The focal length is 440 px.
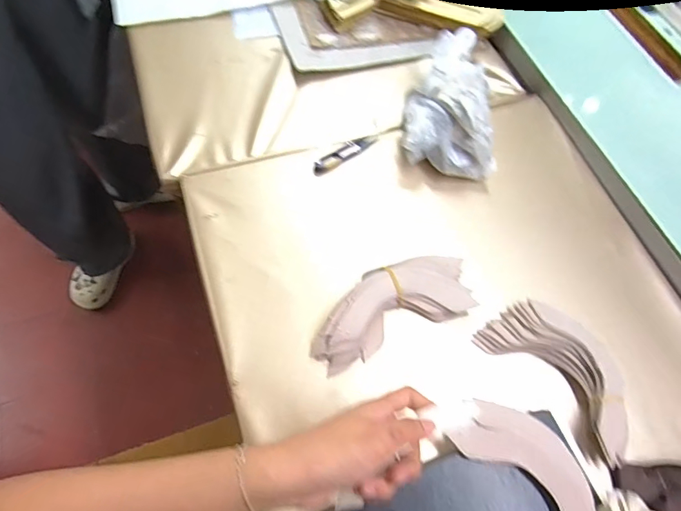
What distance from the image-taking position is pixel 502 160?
0.59m

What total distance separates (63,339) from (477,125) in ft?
3.87

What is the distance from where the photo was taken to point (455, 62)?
535 millimetres

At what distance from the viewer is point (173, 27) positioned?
0.66 meters

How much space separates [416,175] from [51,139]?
0.67m

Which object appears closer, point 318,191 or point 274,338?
point 274,338

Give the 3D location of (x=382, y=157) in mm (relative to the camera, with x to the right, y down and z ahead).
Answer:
(54, -128, 574)

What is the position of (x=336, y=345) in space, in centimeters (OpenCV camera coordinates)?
(-0.4, 9.0, 44.1)

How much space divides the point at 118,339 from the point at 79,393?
0.16 metres

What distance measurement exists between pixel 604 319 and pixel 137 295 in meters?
1.15

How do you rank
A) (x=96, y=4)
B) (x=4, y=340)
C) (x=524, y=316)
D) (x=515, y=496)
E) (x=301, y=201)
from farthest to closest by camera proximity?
(x=4, y=340) → (x=96, y=4) → (x=301, y=201) → (x=524, y=316) → (x=515, y=496)

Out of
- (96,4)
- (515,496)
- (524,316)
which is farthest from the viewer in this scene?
(96,4)

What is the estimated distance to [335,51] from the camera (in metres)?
0.65

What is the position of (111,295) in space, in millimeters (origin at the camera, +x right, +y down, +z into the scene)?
(-628, 109, 1206)

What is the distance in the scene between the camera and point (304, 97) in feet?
2.03

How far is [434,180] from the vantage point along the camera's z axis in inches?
22.13

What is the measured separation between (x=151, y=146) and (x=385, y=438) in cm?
46.1

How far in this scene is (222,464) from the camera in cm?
29.2

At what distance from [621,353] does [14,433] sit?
1.28 metres

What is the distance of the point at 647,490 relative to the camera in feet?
1.36

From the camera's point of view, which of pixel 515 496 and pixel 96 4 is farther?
pixel 96 4

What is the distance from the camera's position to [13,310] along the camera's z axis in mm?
1197

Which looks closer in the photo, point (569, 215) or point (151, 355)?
point (569, 215)
